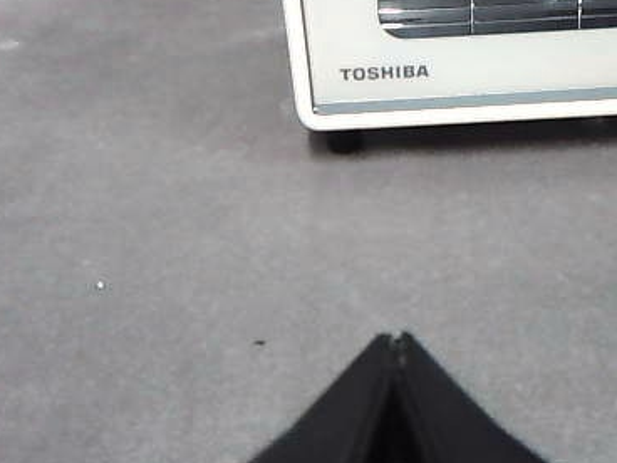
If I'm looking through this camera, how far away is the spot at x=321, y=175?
The distance from the camera to the spot at x=321, y=175 is 15.1 in.
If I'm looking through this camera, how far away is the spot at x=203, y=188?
The distance from the camera to the spot at x=203, y=188 is 15.1 in.
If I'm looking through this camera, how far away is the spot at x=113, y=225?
The distance from the camera to the spot at x=113, y=225 is 14.4 in.
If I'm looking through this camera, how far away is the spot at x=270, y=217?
The distance from the camera to the spot at x=270, y=217 is 14.1 in.
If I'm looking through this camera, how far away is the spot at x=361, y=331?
The distance from the camera to the spot at x=361, y=331 is 11.5 in.
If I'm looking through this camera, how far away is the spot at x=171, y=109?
The distance from the camera to the spot at x=171, y=109 is 18.0 in.
